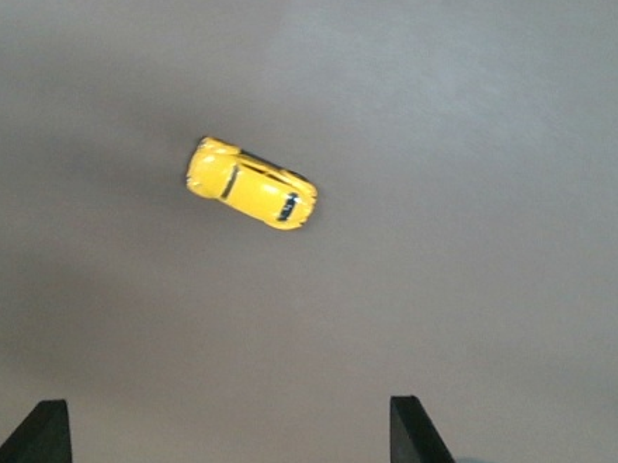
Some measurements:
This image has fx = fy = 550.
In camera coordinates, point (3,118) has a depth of 17.2 in.
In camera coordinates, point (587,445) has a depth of 20.3 in.
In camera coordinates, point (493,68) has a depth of 16.9 in.
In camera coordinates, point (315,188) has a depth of 17.9 in.
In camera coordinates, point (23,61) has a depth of 16.7 in.
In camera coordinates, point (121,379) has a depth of 19.7 in.
